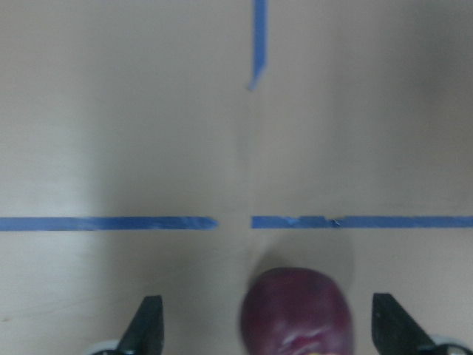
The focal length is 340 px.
left or right the red apple: Right.
the red apple up/down offset (gripper frame): Down: 2.8 cm.
